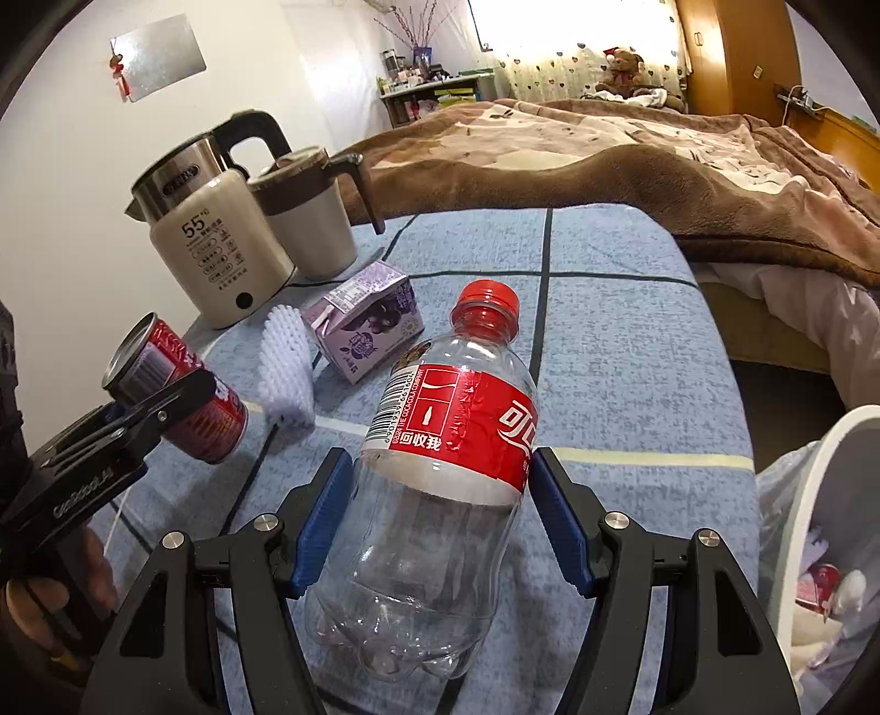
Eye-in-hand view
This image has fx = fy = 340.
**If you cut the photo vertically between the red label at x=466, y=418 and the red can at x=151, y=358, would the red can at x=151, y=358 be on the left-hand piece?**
yes

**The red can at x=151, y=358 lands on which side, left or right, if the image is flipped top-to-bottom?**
left

